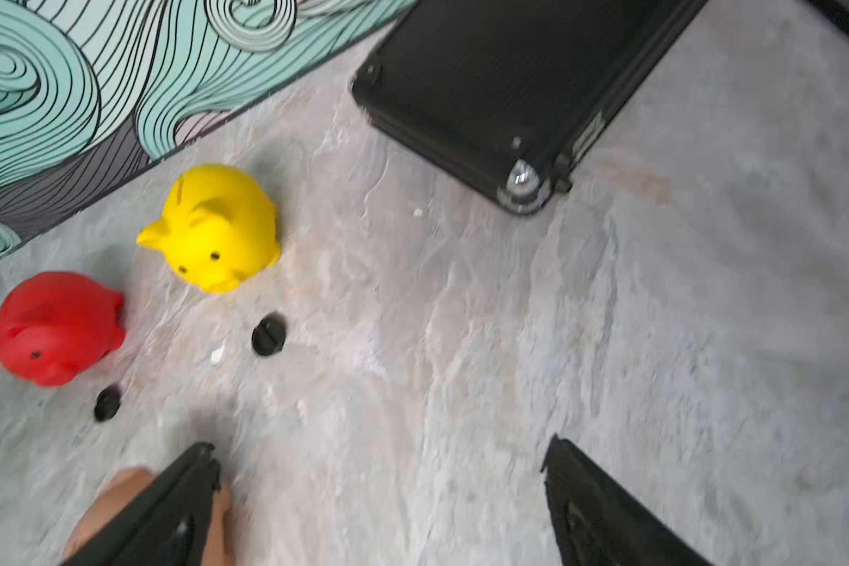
[request] After a horizontal flip of the picture, would the red piggy bank at x=59, y=327 sit further to the right or left than the yellow piggy bank at x=211, y=232?
[reply] right
[request] Which word wrongly describes where the yellow piggy bank at x=211, y=232 is relative to the red piggy bank at x=59, y=327, left or right?
[reply] left
